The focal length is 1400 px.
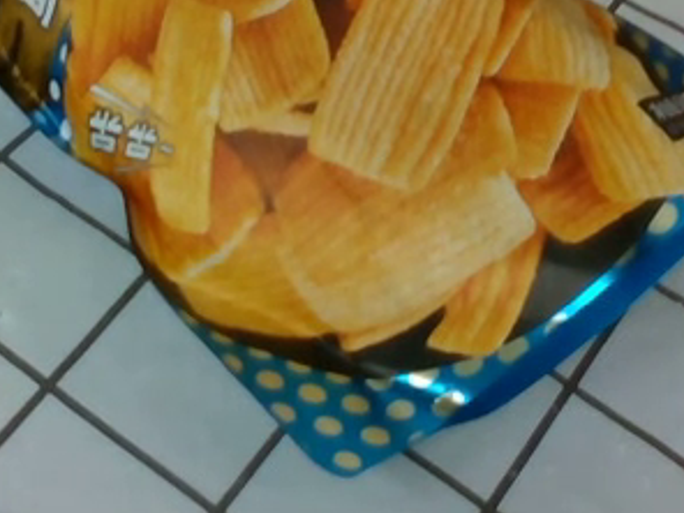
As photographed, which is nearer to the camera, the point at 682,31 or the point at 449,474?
the point at 449,474

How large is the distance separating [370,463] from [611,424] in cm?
6.8

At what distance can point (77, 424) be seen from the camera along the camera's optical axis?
0.31 meters

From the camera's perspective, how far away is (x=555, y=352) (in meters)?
0.31

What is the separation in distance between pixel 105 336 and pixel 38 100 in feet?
0.20

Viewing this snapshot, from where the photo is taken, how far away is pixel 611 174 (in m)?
0.30

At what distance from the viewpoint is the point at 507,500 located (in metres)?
0.32

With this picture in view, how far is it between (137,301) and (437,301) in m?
0.07

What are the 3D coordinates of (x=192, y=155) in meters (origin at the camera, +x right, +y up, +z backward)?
(-0.033, 0.023, -0.312)

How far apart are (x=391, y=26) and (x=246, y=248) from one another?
0.06 metres

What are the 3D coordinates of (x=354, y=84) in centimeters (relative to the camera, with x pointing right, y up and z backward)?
(0.3, 3.8, -31.0)

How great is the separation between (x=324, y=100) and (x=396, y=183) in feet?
0.08

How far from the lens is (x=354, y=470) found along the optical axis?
29.7 centimetres

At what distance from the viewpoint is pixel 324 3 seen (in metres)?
0.31

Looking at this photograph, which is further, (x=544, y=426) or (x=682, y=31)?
(x=682, y=31)

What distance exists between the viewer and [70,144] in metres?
0.33

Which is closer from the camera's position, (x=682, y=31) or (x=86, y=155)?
(x=86, y=155)

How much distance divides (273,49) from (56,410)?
0.307 feet

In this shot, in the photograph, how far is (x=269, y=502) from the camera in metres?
0.31

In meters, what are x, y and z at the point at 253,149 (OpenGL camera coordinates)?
(-0.020, 0.024, -0.309)

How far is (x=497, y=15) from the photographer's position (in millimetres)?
316
